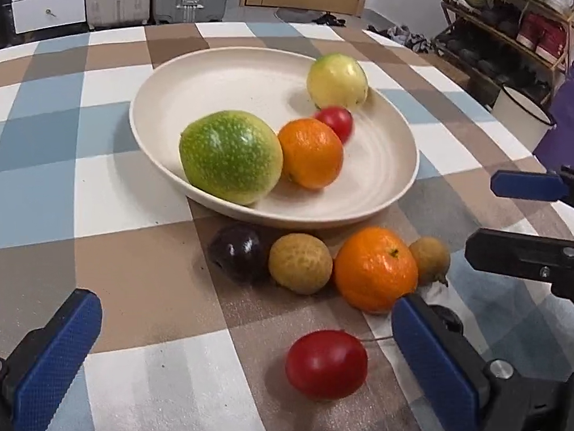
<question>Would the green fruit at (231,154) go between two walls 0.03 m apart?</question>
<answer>no</answer>
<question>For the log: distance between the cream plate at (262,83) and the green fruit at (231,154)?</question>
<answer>approx. 0.173 m</answer>
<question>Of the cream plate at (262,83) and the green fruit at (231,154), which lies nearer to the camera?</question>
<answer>the green fruit</answer>
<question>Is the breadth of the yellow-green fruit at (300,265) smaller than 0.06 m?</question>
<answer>yes</answer>
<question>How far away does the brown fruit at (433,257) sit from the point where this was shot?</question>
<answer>approx. 0.184 m</answer>
